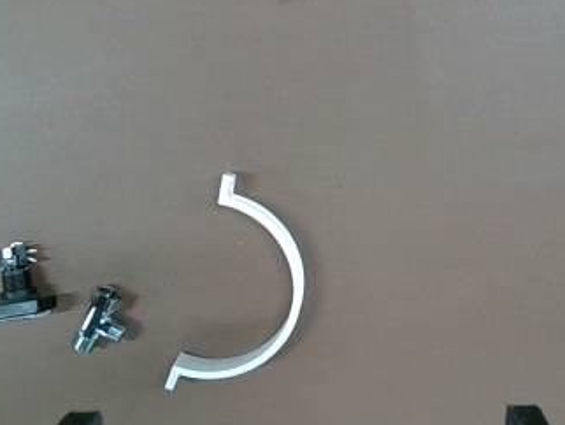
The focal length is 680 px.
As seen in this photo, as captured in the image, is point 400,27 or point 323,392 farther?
point 323,392

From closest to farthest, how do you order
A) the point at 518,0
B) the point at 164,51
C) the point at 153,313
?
the point at 518,0 < the point at 164,51 < the point at 153,313

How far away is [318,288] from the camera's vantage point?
1.981 feet

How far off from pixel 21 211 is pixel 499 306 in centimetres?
42.8

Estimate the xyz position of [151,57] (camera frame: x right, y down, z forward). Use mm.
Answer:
(-111, -133, 587)

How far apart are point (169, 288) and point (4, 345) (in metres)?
0.161

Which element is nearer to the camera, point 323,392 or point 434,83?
point 434,83

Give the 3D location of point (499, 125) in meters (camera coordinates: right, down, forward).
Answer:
(0.185, -0.074, 0.561)

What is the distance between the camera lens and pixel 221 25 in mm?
576

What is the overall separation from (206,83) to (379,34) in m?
0.154

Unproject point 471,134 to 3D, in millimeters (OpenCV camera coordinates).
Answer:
(161, -67, 565)

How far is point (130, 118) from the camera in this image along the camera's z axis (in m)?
0.599

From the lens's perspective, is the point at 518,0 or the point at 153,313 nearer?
the point at 518,0

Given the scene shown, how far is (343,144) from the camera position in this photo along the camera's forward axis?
1.903 ft

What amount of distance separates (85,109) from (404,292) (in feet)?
1.048

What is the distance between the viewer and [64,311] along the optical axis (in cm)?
63.5

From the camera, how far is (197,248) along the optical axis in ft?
2.004

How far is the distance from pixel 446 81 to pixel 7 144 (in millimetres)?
385

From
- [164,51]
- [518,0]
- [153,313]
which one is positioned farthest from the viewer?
[153,313]

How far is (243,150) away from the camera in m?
0.591

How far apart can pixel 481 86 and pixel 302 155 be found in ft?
0.536

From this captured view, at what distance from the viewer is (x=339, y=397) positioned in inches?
24.33

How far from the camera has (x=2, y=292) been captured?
620 millimetres
